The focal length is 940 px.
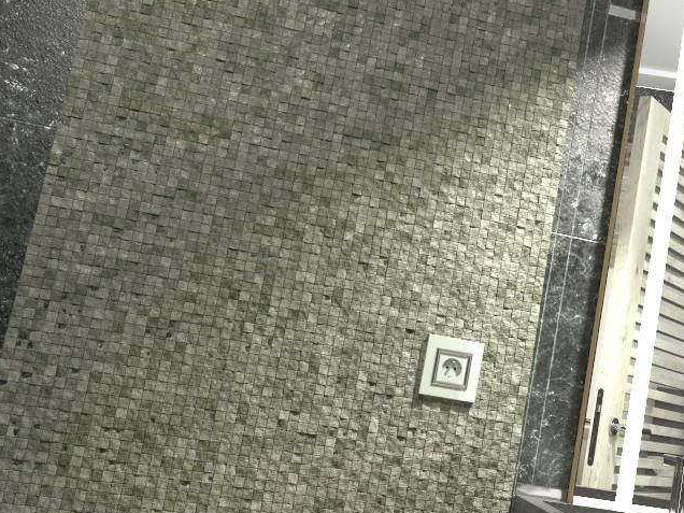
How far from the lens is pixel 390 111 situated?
6.80 ft

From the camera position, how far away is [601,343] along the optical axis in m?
2.00

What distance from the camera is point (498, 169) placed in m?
2.07

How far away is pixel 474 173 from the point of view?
207cm

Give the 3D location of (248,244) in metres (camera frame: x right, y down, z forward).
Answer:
(-0.19, -0.02, 2.02)

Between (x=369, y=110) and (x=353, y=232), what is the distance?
27 centimetres

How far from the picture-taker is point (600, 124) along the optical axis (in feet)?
6.90

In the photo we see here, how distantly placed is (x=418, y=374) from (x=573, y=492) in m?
0.42

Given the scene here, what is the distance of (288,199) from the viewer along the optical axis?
80.3 inches

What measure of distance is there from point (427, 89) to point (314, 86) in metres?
0.24

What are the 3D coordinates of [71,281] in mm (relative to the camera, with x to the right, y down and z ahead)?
(-521, 48, 1997)

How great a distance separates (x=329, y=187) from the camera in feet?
6.71

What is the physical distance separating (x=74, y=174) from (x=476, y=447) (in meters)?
0.99

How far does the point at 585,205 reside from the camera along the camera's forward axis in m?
2.08

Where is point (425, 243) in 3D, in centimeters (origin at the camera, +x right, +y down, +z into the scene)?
(18, -3, 205)

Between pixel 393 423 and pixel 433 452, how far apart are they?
11 cm

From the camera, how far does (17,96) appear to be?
203cm

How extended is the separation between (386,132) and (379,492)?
0.76 meters
